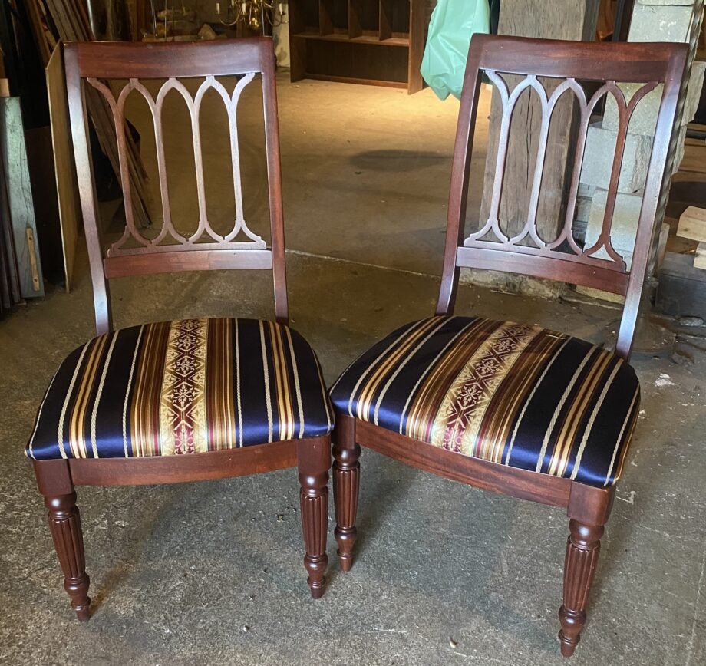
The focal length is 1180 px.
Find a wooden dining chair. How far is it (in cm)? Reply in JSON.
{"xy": [510, 366], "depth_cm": 193.5}
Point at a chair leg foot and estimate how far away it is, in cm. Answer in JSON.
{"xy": [315, 511], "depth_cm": 196.3}
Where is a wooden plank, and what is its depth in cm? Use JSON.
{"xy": [64, 161], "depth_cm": 312.8}
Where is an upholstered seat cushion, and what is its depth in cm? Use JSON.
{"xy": [499, 395], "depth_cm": 186.9}
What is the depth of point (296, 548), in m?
2.194
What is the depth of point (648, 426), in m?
2.539
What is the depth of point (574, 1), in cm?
274.6
